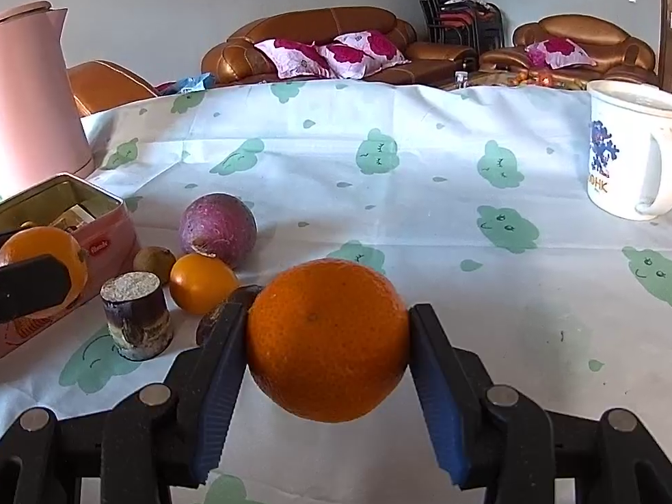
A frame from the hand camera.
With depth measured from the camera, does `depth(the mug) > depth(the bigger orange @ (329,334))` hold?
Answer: Yes.
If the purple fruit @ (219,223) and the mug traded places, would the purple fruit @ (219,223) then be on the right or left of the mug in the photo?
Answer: Right.
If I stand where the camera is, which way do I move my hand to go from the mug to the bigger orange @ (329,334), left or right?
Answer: Left.
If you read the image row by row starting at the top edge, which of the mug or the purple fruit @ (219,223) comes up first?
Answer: The mug.
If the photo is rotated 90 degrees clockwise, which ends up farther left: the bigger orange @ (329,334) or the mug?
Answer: The bigger orange.
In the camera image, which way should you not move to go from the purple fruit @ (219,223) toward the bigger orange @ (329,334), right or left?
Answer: Left.
